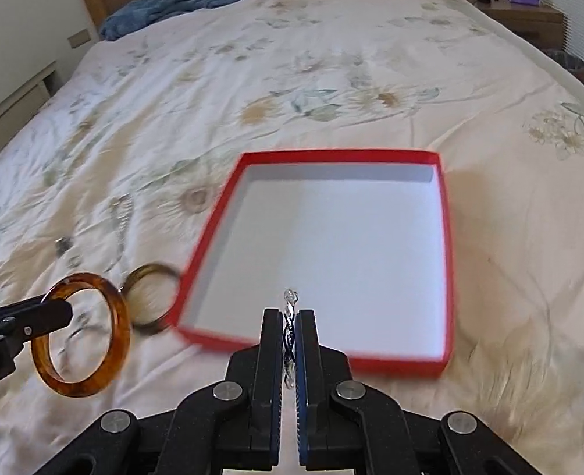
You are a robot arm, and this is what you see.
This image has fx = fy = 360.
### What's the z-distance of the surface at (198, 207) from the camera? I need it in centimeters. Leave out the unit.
40.6

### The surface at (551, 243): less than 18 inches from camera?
Yes.

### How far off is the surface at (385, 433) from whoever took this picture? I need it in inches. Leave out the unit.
2.5

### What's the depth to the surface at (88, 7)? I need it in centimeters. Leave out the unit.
145.0

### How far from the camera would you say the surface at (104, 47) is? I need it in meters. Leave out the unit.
1.264

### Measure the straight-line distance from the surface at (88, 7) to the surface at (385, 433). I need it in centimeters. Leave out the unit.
222.3

